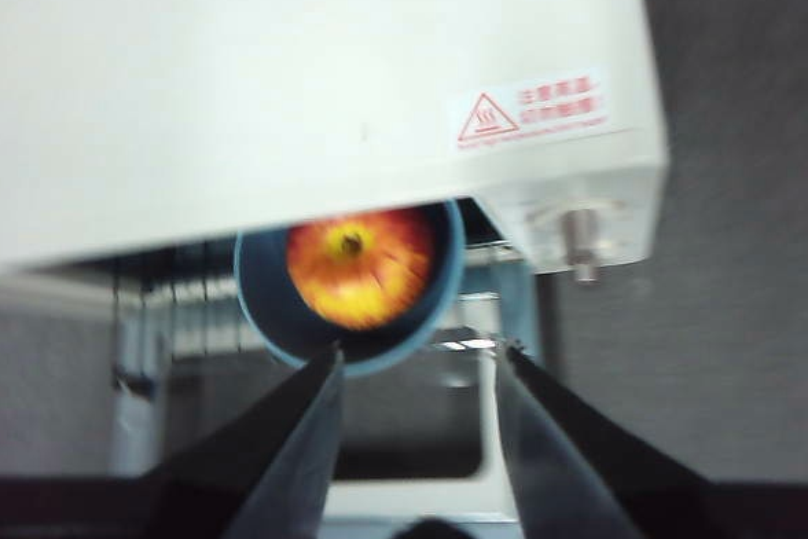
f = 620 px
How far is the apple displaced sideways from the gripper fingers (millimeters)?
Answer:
The left-right offset of the apple with respect to the end effector is 29 millimeters to the left.
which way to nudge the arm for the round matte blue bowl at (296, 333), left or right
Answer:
With the gripper as reference, the round matte blue bowl sits to the left.
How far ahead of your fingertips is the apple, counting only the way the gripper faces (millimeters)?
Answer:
The approach-axis offset between the TCP and the apple is 142 millimeters.
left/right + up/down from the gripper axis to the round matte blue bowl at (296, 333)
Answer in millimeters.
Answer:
To line the gripper up with the round matte blue bowl at (296, 333) in its own frame, it should move 63 millimeters to the left and 81 millimeters down.
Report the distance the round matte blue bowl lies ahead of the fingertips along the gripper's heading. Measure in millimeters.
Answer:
Moving straight along its axis, the tool tip reaches the level of the round matte blue bowl after 155 millimeters.
